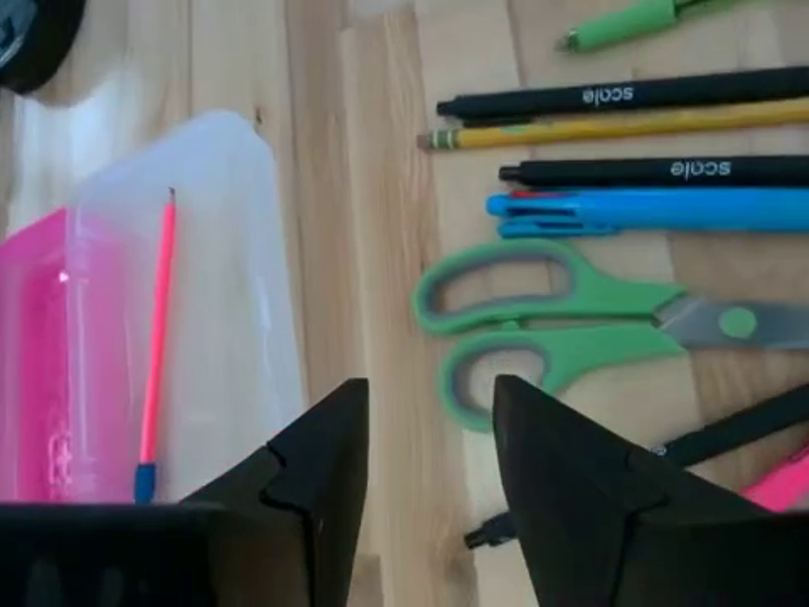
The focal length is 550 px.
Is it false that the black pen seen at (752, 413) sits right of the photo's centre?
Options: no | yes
no
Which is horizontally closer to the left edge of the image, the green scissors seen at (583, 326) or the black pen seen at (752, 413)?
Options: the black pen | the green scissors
the green scissors
